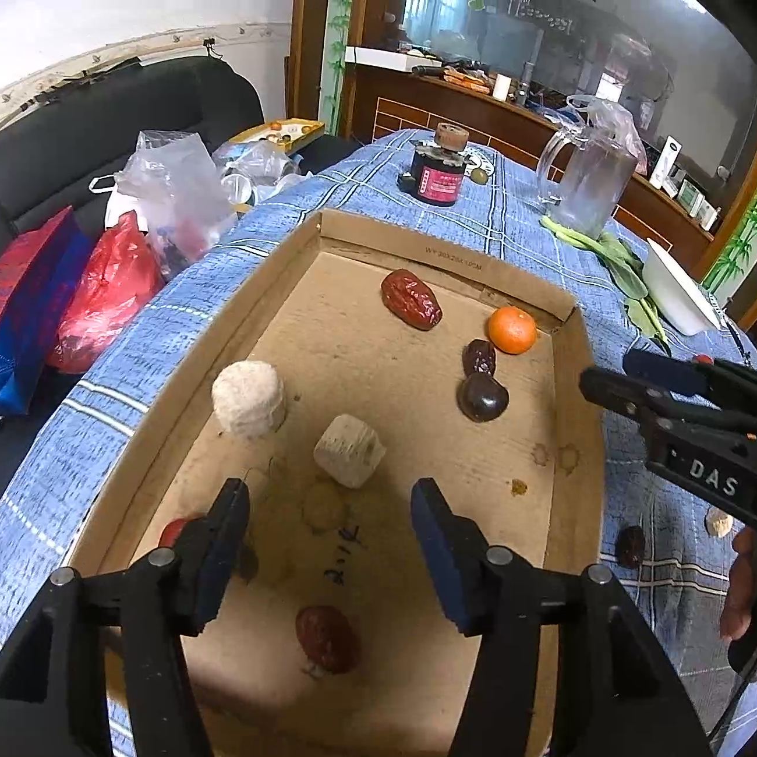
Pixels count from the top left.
Query: Is the dark date at column 409, row 298 nearer to the camera than the cardboard tray at column 525, row 474, or the other way round?
Result: cardboard tray
Query: Okay, and how long is the dark date at column 409, row 298, in mm? Digits only.
Result: 44
Query: Q: distance between the cardboard tray at column 525, row 474 and the dark date at column 409, row 298, in mm? Digits only.
Result: 125
